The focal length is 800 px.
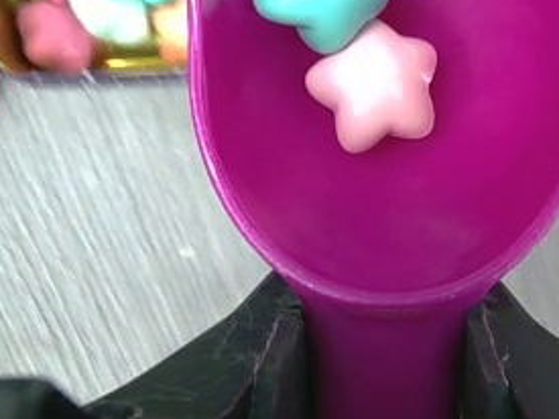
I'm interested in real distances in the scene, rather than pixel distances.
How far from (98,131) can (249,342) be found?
0.194 m

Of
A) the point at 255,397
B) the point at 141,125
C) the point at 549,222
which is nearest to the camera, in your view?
the point at 255,397

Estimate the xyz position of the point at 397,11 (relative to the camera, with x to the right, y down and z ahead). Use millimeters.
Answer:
(20, -33, 130)

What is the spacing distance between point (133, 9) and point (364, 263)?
0.146 m

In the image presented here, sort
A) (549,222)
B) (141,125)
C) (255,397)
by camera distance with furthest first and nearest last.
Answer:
(141,125) > (549,222) > (255,397)

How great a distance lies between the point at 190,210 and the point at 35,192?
0.170 feet

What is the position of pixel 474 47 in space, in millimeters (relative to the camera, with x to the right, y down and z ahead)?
(31, -26, 125)

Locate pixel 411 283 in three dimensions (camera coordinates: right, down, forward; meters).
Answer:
(0.018, 0.010, 0.110)

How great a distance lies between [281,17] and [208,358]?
0.053 m

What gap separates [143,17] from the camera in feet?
0.770

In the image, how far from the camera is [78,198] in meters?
0.288

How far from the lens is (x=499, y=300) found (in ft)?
0.379

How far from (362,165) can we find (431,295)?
0.099 ft

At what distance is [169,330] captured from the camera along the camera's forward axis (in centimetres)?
29.9

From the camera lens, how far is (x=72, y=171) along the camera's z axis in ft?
0.938

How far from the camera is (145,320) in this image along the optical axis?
298mm

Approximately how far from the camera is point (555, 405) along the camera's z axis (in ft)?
0.253

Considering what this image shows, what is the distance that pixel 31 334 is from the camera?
0.299 metres

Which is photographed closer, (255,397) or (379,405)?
(255,397)

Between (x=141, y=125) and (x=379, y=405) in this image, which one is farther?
(x=141, y=125)

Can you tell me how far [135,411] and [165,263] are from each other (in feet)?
0.706

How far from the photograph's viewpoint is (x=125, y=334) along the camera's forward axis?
11.77 inches
